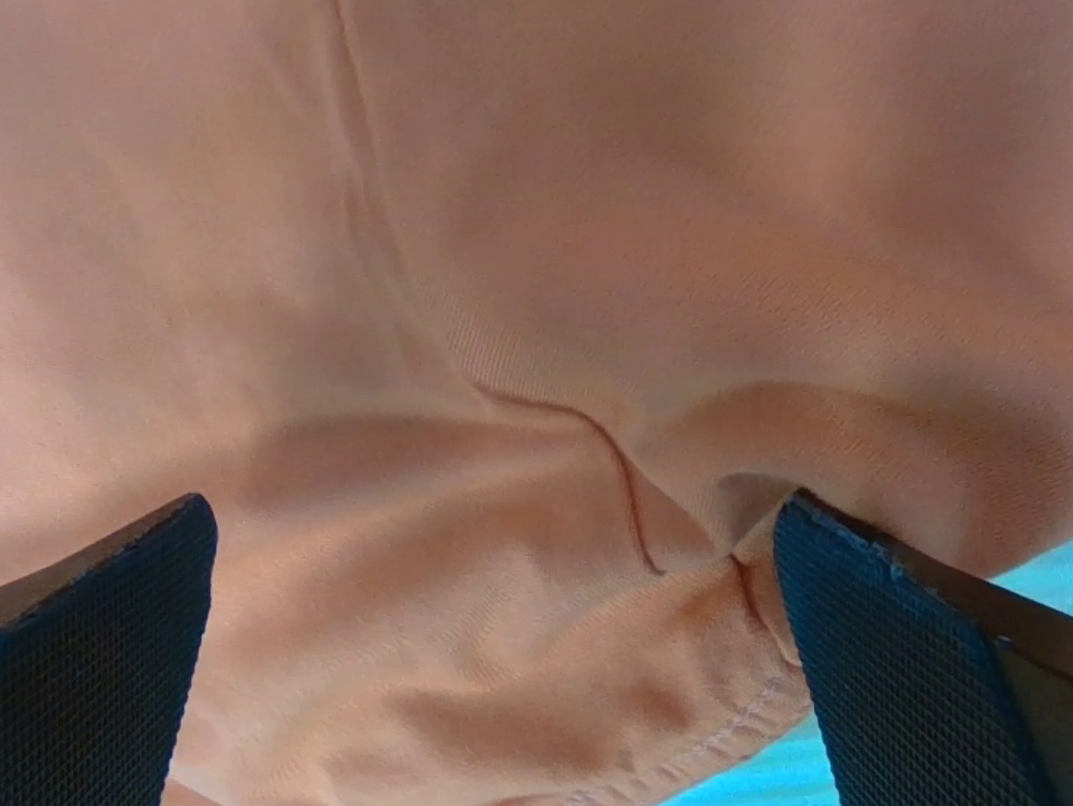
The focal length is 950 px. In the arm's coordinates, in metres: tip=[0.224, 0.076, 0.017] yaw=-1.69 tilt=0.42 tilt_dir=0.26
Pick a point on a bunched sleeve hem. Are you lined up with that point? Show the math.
Bunched sleeve hem: at (505, 688)
Where the gripper would land: (510, 480)
Error right in the image ≈ 0.000 m
Error up in the image ≈ -0.046 m
Image right, in the arm's axes = (cos(yaw), sin(yaw)) = (cos(-1.69), sin(-1.69)) = (-0.119, -0.993)
Image up, in the arm's axes = (-sin(yaw), cos(yaw)) = (0.993, -0.119)
Move = error right × image right + error up × image up = 0.000 × (-0.119, -0.993) + (-0.046) × (0.993, -0.119) = (-0.046, 0.005) m
Target = tip + move = (0.224, 0.076) + (-0.046, 0.005) = (0.178, 0.081) m
Length of the move = √((-0.046)² + 0.005²) = 0.046 m
Lined up (within 0.02 m)? 0.046 ≥ 0.02, so no
